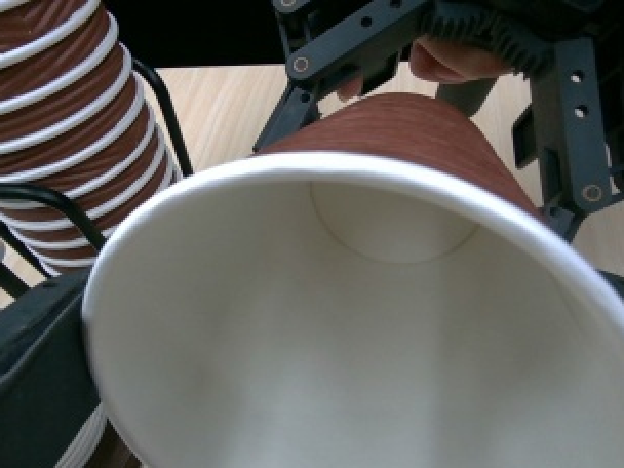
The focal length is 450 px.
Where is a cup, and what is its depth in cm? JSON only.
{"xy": [360, 335], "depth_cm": 11.1}
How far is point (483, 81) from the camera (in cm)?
20.3
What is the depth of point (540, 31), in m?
0.126
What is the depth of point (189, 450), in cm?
7.8
